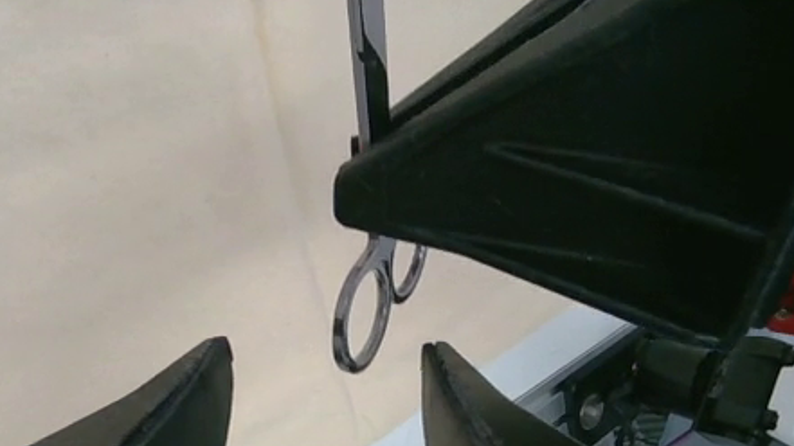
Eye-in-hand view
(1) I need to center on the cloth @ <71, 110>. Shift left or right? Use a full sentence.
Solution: In the photo, the cloth @ <71, 110> is found to the left of the gripper.
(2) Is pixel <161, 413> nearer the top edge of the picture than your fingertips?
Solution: No.
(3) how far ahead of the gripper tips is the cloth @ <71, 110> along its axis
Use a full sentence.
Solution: The approach depth from the fingertips to the cloth @ <71, 110> is about 16.8 cm.
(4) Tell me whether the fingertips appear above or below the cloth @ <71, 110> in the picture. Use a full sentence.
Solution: In the picture, the fingertips are below the cloth @ <71, 110>.
